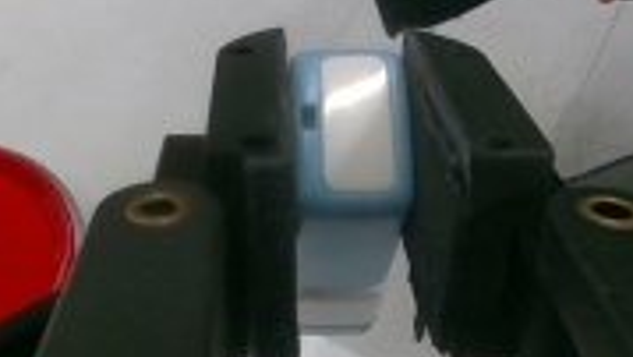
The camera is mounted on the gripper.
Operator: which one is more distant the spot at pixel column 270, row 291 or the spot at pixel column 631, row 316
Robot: the spot at pixel column 270, row 291
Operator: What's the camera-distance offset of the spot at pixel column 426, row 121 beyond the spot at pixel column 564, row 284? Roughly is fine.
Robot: around 1 in
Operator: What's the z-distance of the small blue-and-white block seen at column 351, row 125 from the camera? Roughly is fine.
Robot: around 4 in
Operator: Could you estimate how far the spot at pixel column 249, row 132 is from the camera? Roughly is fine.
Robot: around 4 in
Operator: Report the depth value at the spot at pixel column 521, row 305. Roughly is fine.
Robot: around 4 in
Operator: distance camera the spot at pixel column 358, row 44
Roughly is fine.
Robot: around 12 in
